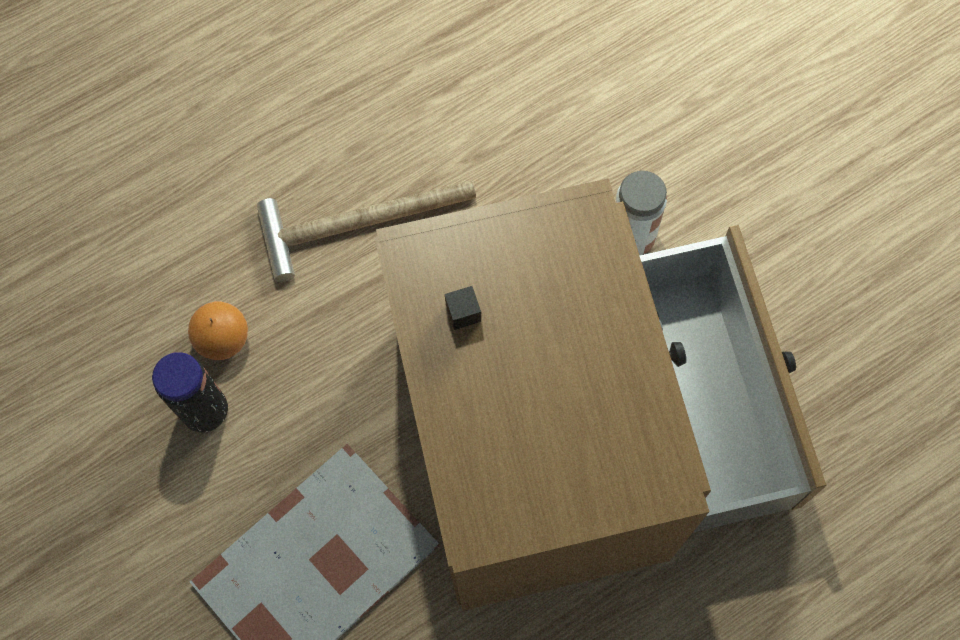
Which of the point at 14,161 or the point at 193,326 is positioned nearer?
the point at 193,326

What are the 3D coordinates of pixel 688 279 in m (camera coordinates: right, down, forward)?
(0.268, -0.052, 1.591)

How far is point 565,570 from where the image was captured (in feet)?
4.434

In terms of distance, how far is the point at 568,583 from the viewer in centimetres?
146.1

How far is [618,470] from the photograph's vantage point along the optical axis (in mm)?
1219

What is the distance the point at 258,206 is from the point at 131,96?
0.263 m

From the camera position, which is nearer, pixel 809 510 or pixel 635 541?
pixel 635 541

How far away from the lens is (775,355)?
56.10 inches

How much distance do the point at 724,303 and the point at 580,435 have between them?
40.2 centimetres

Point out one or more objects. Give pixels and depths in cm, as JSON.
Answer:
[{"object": "jar", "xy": [643, 206], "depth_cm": 149.6}, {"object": "block", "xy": [463, 307], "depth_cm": 124.8}]

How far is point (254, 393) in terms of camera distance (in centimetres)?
156.6

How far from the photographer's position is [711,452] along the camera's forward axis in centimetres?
151.3

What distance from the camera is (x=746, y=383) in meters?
1.532

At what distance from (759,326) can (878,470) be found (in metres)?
0.251

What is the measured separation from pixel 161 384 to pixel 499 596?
458 mm

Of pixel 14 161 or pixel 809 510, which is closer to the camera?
pixel 809 510

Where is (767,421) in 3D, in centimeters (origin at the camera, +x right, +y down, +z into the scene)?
(34.3, 12.1, 147.7)

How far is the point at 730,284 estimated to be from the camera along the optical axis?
150.3cm
